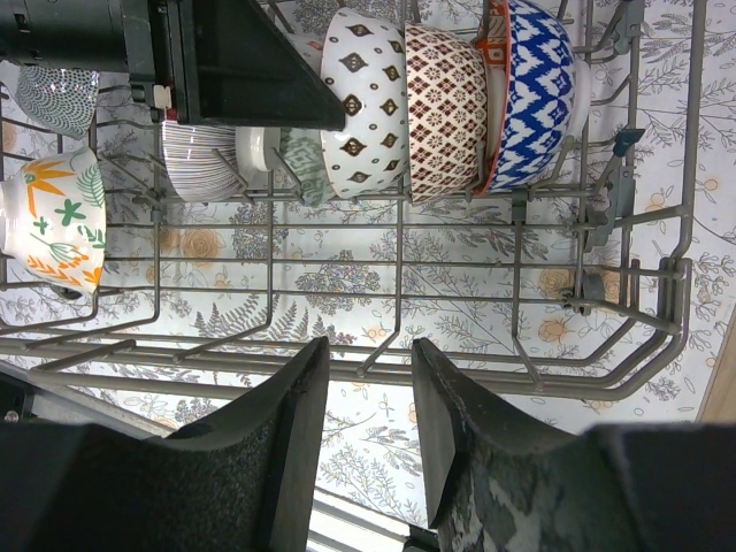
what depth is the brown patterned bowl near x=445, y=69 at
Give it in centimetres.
25 cm
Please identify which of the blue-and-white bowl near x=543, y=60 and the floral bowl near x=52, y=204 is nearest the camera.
the blue-and-white bowl
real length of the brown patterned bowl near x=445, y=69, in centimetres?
9 cm
